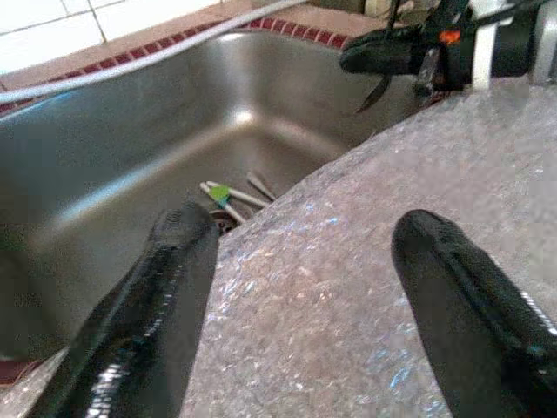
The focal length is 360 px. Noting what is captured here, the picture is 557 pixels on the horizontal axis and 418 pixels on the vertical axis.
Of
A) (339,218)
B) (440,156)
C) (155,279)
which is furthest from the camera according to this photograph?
(440,156)

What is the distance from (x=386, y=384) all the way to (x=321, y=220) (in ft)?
0.26

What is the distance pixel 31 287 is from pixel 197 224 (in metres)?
0.34

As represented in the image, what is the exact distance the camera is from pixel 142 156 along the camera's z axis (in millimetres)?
466

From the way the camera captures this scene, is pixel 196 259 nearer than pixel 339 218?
Yes

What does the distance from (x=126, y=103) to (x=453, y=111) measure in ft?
1.19

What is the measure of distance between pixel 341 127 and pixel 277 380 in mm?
383

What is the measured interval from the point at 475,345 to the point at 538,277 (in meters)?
0.10

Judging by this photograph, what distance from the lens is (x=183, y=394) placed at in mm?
69

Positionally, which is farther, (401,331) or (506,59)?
(506,59)

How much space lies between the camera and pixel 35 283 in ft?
1.12

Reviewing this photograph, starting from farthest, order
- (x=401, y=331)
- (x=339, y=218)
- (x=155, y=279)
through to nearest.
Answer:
(x=339, y=218) > (x=401, y=331) > (x=155, y=279)

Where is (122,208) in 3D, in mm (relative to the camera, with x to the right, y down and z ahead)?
(-202, 0, 447)

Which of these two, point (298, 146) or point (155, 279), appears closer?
point (155, 279)

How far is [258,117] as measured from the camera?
0.54 m

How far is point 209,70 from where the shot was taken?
47.8cm

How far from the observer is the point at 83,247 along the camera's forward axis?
0.40 meters

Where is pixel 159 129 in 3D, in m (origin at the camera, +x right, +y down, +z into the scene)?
(-0.162, -0.106, 0.468)

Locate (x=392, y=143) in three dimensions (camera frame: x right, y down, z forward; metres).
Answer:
(0.068, -0.040, 0.213)

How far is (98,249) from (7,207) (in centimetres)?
9.7

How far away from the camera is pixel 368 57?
30.0cm

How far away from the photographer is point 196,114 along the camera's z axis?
0.50 metres

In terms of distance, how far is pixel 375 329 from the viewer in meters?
0.13
